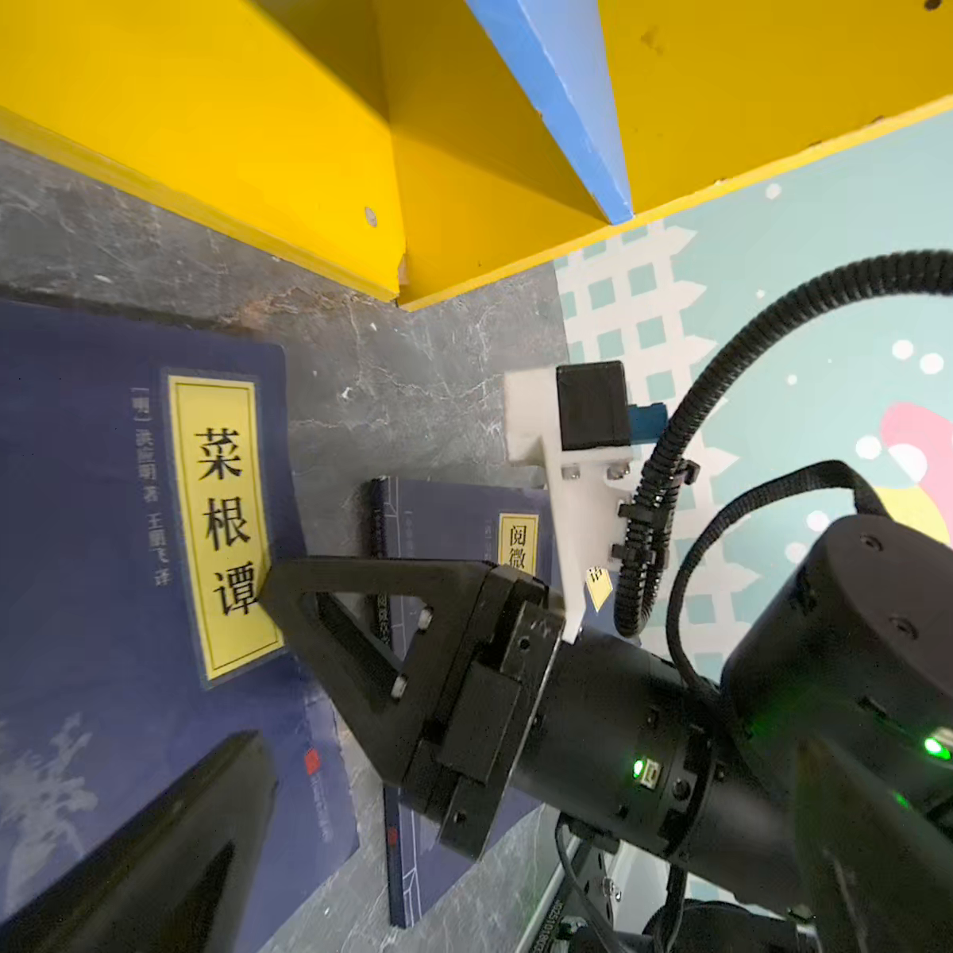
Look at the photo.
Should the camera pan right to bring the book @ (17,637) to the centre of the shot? no
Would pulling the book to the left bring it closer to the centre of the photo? no
